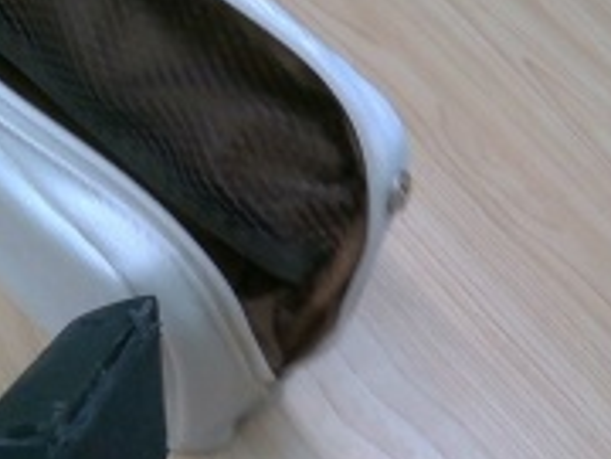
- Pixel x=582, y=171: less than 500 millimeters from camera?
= Yes
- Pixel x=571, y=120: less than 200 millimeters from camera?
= No
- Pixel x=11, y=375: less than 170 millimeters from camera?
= No
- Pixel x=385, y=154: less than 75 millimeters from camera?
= No
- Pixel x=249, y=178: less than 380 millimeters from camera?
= Yes
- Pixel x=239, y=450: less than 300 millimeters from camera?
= Yes
